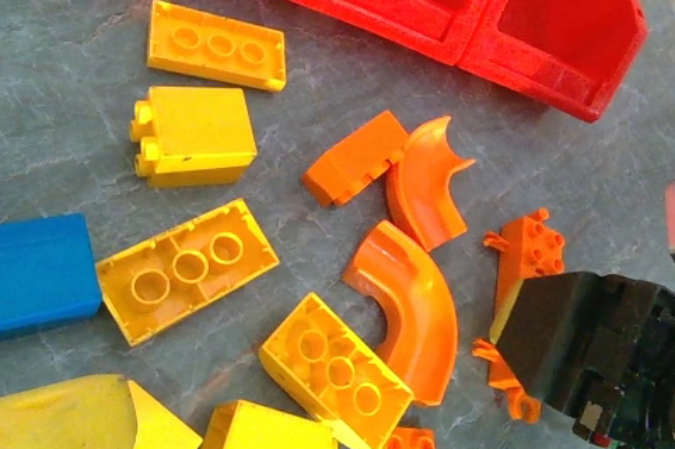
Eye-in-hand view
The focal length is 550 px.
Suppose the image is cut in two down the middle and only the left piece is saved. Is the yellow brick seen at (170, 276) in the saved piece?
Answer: yes
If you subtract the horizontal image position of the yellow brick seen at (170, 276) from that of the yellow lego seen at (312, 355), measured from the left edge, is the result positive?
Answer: yes
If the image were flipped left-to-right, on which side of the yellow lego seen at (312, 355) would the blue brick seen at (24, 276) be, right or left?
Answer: right
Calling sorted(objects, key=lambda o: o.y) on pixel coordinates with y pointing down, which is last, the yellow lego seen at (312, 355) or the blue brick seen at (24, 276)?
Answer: the yellow lego
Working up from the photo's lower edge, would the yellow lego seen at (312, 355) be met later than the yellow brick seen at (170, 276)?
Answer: no
